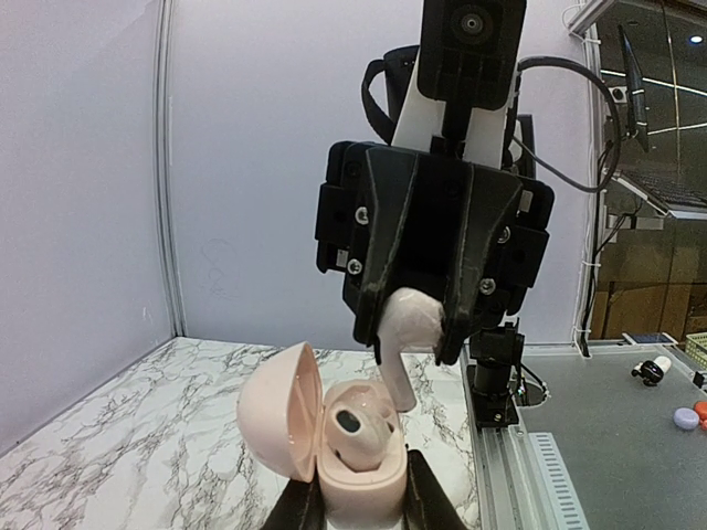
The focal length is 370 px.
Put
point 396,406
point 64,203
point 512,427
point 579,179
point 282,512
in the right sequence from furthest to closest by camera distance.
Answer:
point 579,179
point 64,203
point 512,427
point 396,406
point 282,512

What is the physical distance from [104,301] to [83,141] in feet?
1.134

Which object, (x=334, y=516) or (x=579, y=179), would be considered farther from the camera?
(x=579, y=179)

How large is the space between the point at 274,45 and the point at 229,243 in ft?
1.595

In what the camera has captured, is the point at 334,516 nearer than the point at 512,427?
Yes

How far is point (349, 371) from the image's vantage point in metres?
0.712

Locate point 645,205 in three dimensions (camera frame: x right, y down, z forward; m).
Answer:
(0.649, -0.151, 0.669)

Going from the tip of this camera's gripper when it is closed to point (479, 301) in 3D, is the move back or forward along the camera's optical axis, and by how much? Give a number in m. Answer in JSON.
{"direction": "forward", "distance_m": 0.050}

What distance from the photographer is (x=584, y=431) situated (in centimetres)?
46.7

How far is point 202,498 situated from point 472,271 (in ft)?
1.499

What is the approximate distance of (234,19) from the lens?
0.736m

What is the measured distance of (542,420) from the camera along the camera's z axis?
1.686ft

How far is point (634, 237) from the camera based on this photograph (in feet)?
7.097

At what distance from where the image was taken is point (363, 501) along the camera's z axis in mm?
70

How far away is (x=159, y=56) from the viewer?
0.769 m

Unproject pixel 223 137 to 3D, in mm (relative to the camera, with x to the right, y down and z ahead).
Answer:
(-326, -321, 809)

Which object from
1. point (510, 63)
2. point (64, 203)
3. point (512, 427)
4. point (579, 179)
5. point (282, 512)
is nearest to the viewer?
point (282, 512)

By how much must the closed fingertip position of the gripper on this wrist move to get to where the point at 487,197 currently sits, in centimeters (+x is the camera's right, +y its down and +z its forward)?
(4.2, -7.8, 2.6)

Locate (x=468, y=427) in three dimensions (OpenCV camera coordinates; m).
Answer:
(0.164, 0.235, 0.514)

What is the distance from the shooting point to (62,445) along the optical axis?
16.57 inches

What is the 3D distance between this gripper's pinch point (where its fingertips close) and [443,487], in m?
0.384

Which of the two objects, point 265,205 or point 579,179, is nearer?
point 579,179

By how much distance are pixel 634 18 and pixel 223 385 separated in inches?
126.85

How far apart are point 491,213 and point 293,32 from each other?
83.0 cm

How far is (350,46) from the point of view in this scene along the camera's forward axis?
0.711 metres

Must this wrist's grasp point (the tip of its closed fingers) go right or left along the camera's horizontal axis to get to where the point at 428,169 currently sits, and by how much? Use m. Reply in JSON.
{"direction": "right", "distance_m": 0.025}

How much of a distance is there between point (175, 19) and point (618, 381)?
1352mm
